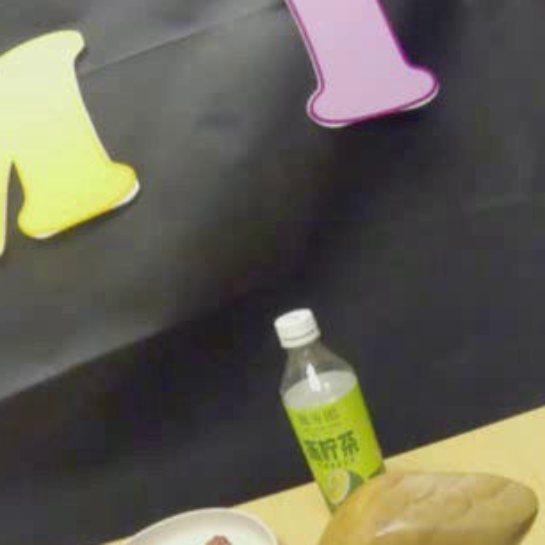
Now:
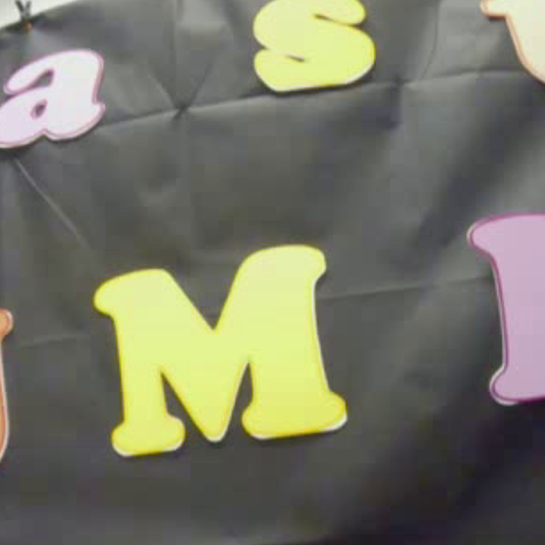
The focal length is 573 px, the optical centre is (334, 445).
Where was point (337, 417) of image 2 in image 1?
[128, 187]
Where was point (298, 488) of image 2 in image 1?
[106, 282]
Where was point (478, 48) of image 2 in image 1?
out of view
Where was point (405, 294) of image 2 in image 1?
[182, 42]
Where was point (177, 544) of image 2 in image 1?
out of view
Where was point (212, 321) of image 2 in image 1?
out of view
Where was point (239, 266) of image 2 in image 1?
out of view
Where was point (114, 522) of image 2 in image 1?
out of view
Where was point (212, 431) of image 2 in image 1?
out of view
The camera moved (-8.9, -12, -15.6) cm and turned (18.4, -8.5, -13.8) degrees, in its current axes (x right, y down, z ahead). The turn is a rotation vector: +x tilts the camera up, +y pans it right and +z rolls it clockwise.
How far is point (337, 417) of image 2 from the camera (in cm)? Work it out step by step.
Same point in image 1: (128, 187)
Lens distortion: too large to triangulate
Depth ≈ 82.4 cm
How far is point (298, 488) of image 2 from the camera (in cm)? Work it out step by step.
Same point in image 1: (106, 282)
Lens distortion: too large to triangulate
Depth ≈ 83.1 cm
